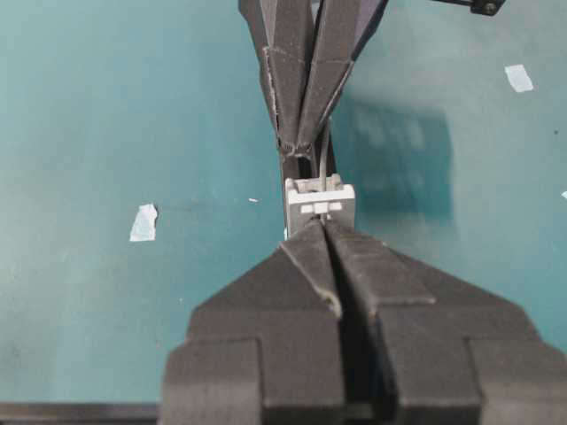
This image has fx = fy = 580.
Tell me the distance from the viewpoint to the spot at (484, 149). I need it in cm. 25 centimeters
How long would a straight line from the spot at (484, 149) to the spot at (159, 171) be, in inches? 6 inches
